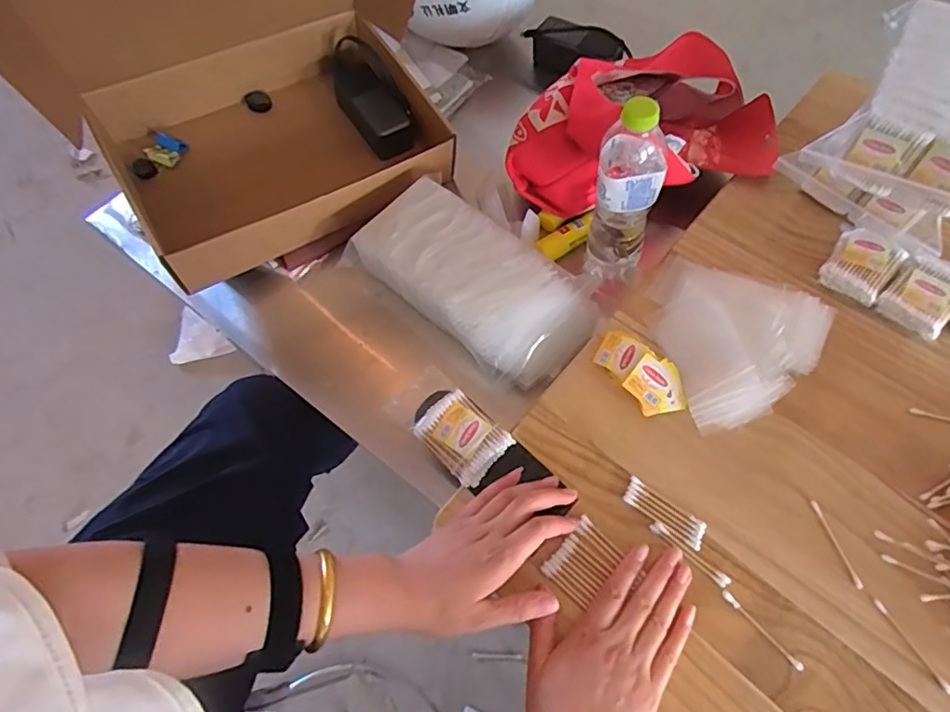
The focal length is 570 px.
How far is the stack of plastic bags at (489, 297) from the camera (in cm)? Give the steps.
Edges: (384, 208), (573, 359)
Actual size ≈ 26.7 cm
Size in the image = √((573 - 384)² + (359 - 208)²) = 242 px
Depth = focal length × actual size / size in the image = 570 × 26.7 / 242 = 62.9 cm
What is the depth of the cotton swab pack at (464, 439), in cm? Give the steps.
Edges: (423, 402), (493, 464)
Actual size ≈ 8.7 cm
Size in the image = √((493 - 423)² + (464 - 402)²) = 94 px
Depth = focal length × actual size / size in the image = 570 × 8.7 / 94 = 52.8 cm
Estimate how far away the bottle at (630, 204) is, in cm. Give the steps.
Edges: (640, 95), (615, 282)
Actual size ≈ 19.7 cm
Size in the image = √((640 - 615)² + (282 - 95)²) = 189 px
Depth = focal length × actual size / size in the image = 570 × 19.7 / 189 = 59.4 cm
